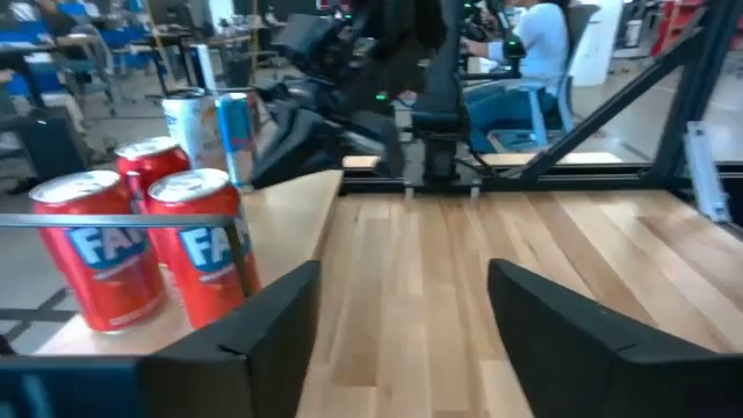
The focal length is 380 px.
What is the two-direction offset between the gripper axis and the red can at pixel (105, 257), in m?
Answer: 0.213 left and 0.072 down
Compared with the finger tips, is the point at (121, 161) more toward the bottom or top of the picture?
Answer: top
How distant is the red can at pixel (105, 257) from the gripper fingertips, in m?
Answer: 0.273
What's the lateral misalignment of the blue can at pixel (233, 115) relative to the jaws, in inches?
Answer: 7.3 left
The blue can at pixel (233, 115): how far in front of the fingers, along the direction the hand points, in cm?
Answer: 38.3
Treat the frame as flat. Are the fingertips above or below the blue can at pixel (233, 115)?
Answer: below
